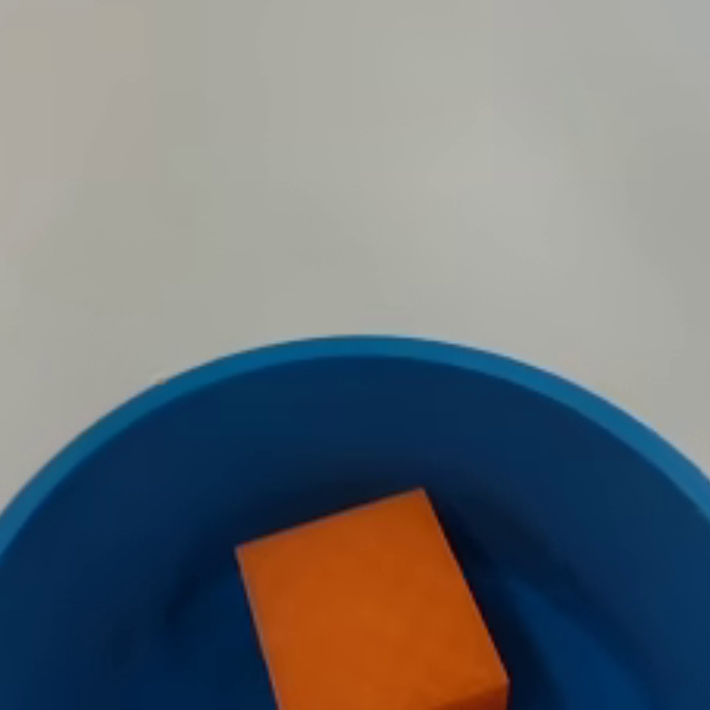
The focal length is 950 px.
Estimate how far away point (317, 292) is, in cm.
39.5
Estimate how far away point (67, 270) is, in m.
0.425
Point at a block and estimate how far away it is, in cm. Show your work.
Location: (367, 614)
Edges: (263, 655), (471, 596)
Span in pixels = √((471 - 263)² + (655 - 596)²) = 216 px
Real span ≈ 5.6 cm
Distance = focal length × real span / span in pixels = 950 × 5.6 / 216 = 24.6 cm
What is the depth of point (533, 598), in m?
0.269
